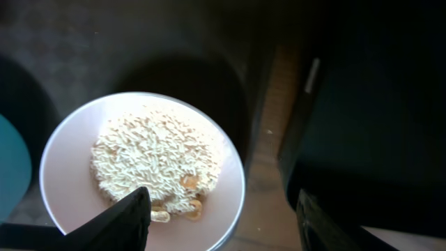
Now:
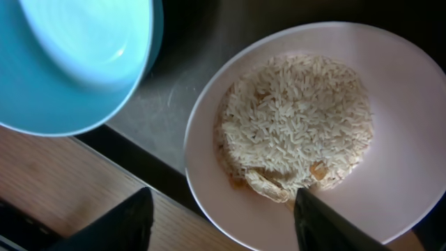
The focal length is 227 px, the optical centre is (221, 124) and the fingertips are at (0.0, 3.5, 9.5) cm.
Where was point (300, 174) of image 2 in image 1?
[177, 191]
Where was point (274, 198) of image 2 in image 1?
[163, 220]
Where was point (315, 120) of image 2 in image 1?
[160, 150]
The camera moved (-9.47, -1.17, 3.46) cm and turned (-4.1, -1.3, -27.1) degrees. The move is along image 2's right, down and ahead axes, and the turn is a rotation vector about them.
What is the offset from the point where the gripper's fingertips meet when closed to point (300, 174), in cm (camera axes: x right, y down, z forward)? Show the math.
Same point in image 1: (177, 191)
Lens distortion: small
Corrected for the turn = (177, 191) rotated by (4.1, 1.3, 27.1) degrees = (161, 148)
Disparity in x = 161 - 300 = -139 px
Pixels from centre = 161 - 221 = -60 px
Depth = (focal length * move right - pixels from centre * move ahead) / disparity = (227 * (-9.47) - (-60) * 3.46) / (-139) = (-2149.69 - (-207.6)) / (-139) = -1942.09 / (-139) = 14.0 cm
Right of the camera = (x - centre x) * depth / focal length = (300 - 221) * 14.0 / 227 = 4.9 cm
Down from the camera = (y - centre y) * depth / focal length = (174 - 124) * 14.0 / 227 = 3.1 cm
Offset = (right, down, depth) - fingertips = (4.9, 3.1, 14.0) - (0.0, 3.5, 9.5) = (4.9, -0.4, 4.5) cm
Between the fingers? no
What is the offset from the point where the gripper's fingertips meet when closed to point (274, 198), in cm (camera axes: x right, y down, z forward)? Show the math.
Same point in image 1: (163, 220)
Lens distortion: small
Corrected for the turn = (163, 220) rotated by (4.1, 1.3, 27.1) degrees = (137, 167)
Disparity in x = 137 - 274 = -137 px
Pixels from centre = 137 - 221 = -84 px
Depth = (focal length * move right - pixels from centre * move ahead) / disparity = (227 * (-9.47) - (-84) * 3.46) / (-137) = (-2149.69 - (-290.64)) / (-137) = -1859.05 / (-137) = 13.6 cm
Right of the camera = (x - centre x) * depth / focal length = (274 - 221) * 13.6 / 227 = 3.2 cm
Down from the camera = (y - centre y) * depth / focal length = (198 - 124) * 13.6 / 227 = 4.4 cm
Offset = (right, down, depth) - fingertips = (3.2, 4.4, 13.6) - (0.0, 3.5, 9.5) = (3.2, 0.9, 4.1) cm
Between the fingers? no
